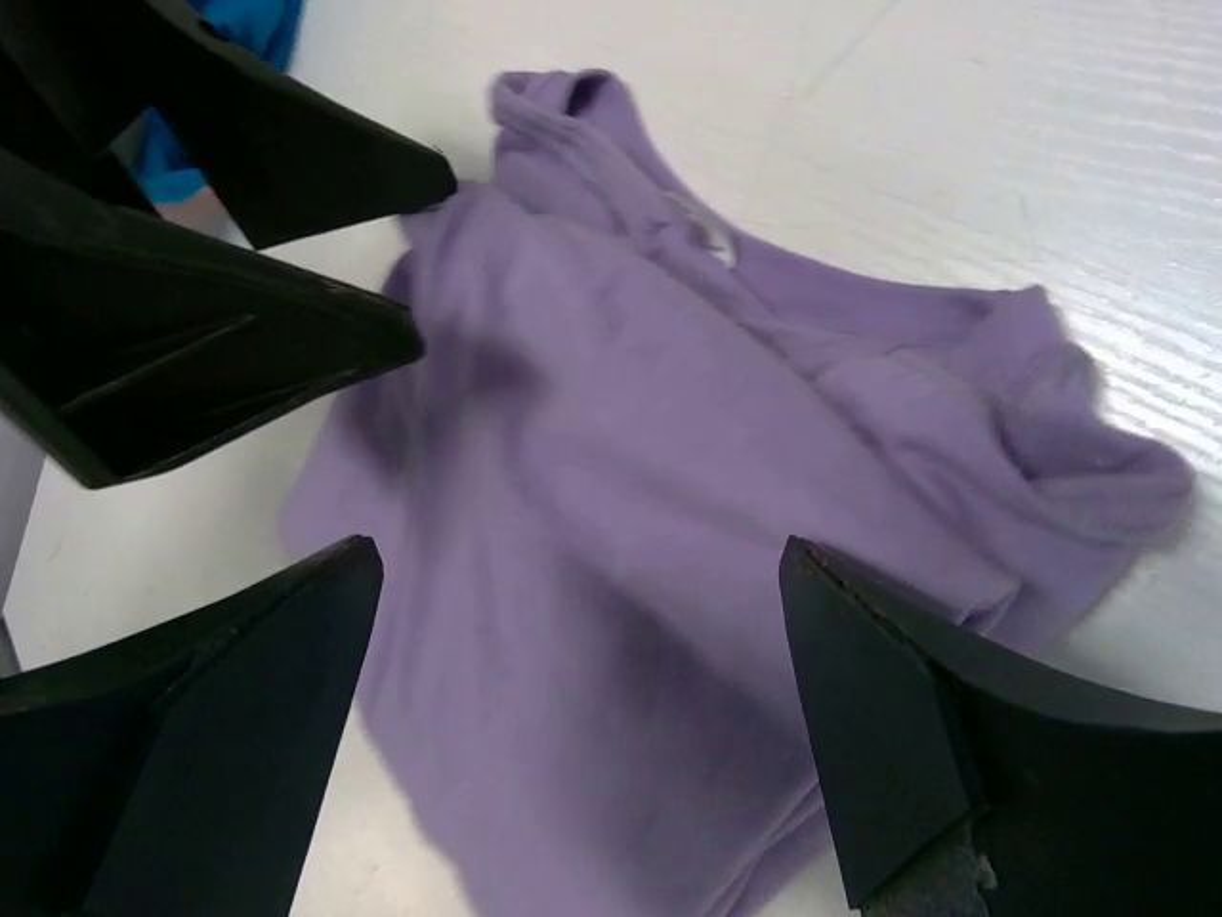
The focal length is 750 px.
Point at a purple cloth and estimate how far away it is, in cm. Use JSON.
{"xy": [652, 392], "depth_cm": 20.3}
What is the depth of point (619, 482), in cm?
20.7
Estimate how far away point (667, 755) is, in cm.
18.3
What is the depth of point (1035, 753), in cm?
6.2
